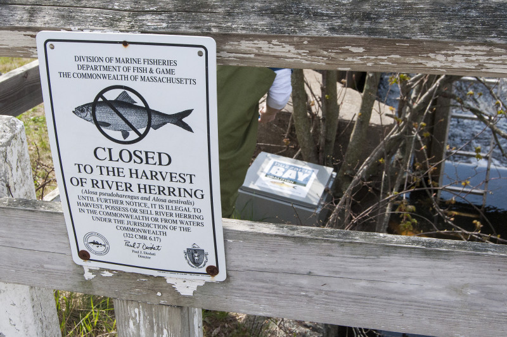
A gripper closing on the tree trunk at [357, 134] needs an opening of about 0.05 m.
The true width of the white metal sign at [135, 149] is 0.33 m.
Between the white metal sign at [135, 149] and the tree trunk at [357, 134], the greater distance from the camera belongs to the tree trunk.
